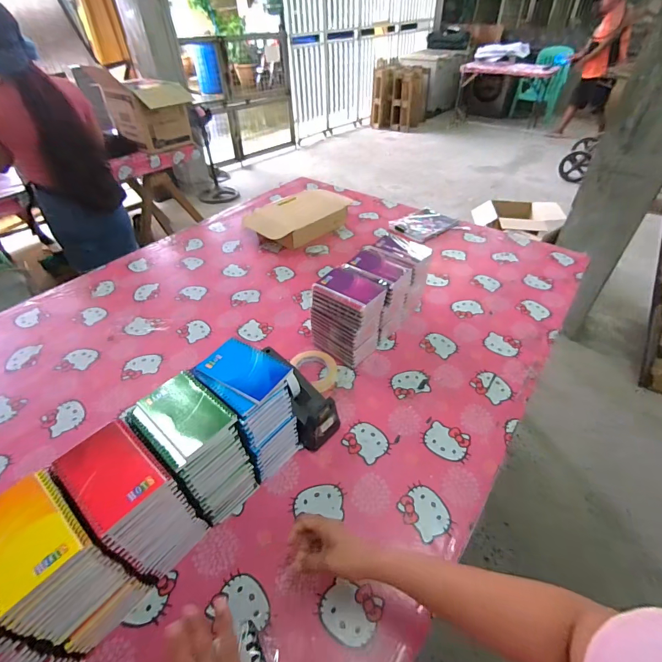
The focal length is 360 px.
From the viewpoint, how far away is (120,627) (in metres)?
0.483

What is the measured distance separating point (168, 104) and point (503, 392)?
2.117 meters

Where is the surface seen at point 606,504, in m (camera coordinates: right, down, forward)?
(1.072, 0.675, 1.414)

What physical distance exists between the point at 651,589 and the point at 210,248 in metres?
1.816

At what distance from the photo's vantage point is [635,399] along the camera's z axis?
1803mm

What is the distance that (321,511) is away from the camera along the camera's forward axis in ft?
1.950

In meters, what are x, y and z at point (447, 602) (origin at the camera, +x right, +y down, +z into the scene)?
(0.124, 0.290, 0.387)

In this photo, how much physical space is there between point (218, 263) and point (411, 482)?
86.2cm

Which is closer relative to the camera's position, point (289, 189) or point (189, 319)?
point (189, 319)

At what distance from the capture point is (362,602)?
0.506 meters

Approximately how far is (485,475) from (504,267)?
2.326 feet

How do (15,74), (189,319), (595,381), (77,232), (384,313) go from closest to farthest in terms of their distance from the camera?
(384,313) < (189,319) < (15,74) < (77,232) < (595,381)

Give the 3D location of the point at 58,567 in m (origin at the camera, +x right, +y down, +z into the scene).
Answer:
(-0.281, 0.244, 0.374)

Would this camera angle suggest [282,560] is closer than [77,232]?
Yes

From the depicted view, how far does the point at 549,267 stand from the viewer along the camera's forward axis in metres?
1.105

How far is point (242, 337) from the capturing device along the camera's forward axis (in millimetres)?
894

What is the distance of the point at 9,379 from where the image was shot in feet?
2.635

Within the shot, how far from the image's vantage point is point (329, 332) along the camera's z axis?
81.1 centimetres

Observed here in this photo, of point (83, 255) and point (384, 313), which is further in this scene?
point (83, 255)

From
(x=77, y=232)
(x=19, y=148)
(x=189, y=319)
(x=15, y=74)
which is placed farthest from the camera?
(x=77, y=232)

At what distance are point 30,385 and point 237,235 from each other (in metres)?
0.747

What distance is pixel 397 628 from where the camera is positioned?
1.590 ft

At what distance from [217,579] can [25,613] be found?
22.8cm
